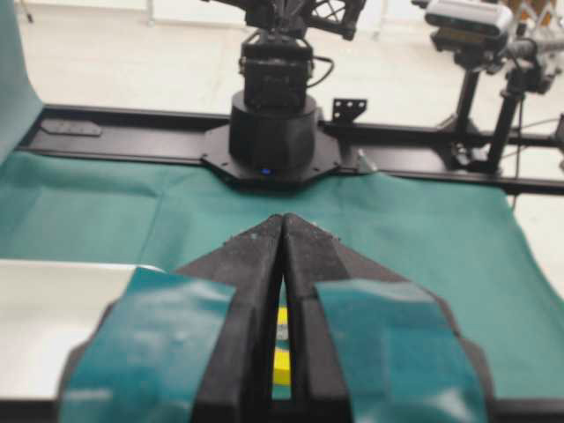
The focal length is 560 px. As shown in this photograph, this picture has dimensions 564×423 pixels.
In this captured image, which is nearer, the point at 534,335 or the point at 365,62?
the point at 534,335

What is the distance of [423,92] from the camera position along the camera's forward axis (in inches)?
129.32

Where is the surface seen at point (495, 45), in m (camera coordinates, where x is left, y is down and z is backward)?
(-0.240, -0.175, -0.603)

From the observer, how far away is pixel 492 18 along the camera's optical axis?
594 millimetres

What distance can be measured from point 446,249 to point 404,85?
2.89 m

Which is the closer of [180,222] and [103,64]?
[180,222]

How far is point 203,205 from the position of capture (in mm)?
727

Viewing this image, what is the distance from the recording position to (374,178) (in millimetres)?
804

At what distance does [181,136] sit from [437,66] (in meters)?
3.23

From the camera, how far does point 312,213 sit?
0.73 meters

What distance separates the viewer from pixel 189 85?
3.20 m

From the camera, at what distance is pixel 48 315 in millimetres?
542

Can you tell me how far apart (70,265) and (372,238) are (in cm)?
34.9

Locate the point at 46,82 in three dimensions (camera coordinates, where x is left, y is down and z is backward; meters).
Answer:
(1.258, -0.695, -3.102)

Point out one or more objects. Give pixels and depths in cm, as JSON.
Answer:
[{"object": "black rail", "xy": [458, 163], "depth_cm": 88.8}, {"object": "stand", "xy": [467, 99], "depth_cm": 93.2}]

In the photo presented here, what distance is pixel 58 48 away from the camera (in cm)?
364.8

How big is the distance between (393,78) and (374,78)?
127 mm

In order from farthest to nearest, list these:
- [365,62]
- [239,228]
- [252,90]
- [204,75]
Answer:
1. [365,62]
2. [204,75]
3. [252,90]
4. [239,228]
